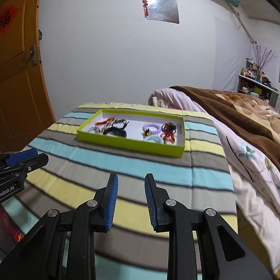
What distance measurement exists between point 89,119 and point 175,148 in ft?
0.879

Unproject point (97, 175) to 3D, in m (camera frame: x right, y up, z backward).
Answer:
(-0.084, -0.071, -0.249)

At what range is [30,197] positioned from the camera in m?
0.181

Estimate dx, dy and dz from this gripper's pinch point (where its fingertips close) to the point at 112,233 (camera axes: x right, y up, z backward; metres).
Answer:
(-0.030, -0.095, -0.026)

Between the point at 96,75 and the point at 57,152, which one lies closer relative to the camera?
the point at 57,152

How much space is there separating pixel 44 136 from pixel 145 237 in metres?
0.418

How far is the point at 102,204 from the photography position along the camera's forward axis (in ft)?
0.250

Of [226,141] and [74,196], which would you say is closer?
[74,196]

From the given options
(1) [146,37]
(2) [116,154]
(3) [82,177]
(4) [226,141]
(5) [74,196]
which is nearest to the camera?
(5) [74,196]

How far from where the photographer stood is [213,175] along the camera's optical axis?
237 millimetres

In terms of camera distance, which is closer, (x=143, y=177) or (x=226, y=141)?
(x=143, y=177)

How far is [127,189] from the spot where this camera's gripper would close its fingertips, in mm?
108

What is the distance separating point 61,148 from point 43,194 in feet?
0.492

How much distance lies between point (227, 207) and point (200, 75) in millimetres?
1728

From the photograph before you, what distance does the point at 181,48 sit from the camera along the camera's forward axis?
3.956ft

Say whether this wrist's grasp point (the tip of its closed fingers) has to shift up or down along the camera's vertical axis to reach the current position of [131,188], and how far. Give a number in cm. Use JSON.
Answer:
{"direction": "down", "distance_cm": 4.6}

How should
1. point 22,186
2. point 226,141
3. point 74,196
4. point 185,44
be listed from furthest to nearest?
point 185,44 → point 226,141 → point 74,196 → point 22,186

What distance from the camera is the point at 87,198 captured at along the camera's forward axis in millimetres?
203

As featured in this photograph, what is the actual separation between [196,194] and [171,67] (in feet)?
4.829

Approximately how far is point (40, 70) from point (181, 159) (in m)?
1.119

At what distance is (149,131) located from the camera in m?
0.362

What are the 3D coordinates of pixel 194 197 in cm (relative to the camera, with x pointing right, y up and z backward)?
(9.8, -9.9, -20.4)

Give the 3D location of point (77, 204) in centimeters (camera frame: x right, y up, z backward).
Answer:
(-10.8, -11.2, -19.1)

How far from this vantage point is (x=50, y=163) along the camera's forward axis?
266mm

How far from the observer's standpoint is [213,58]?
135.1 cm

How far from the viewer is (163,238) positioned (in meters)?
0.150

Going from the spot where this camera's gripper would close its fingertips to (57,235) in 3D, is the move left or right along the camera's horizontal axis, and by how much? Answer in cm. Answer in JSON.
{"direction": "left", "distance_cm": 3.6}
